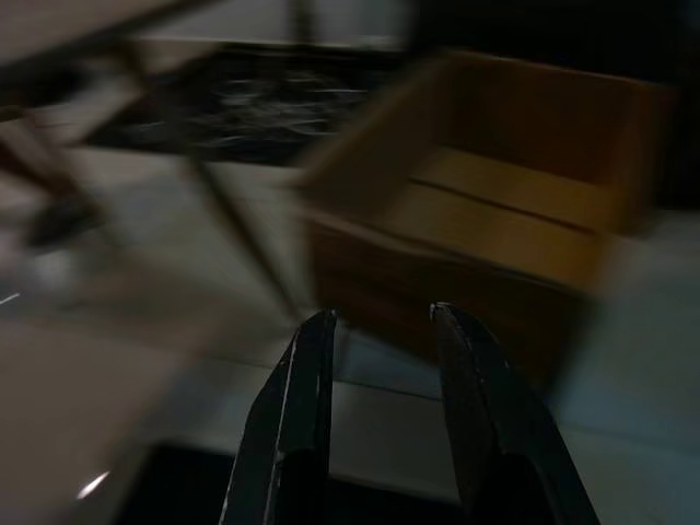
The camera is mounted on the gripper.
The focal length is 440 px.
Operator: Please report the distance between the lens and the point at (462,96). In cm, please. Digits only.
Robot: 82.4
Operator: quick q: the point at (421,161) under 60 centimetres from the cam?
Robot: no
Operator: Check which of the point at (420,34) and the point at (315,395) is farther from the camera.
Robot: point at (420,34)
